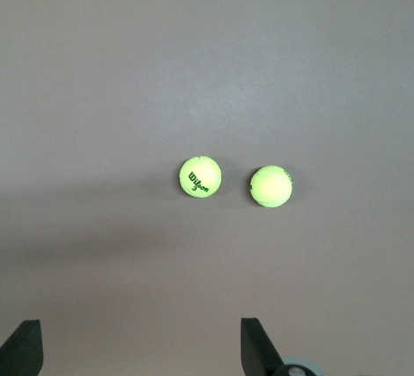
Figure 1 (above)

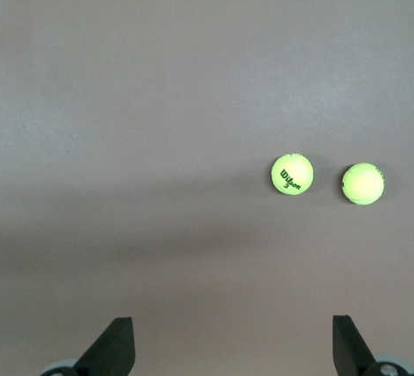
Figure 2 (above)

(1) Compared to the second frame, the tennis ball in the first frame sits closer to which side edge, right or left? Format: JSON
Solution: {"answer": "left"}
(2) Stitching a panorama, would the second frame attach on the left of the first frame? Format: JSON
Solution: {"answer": "yes"}
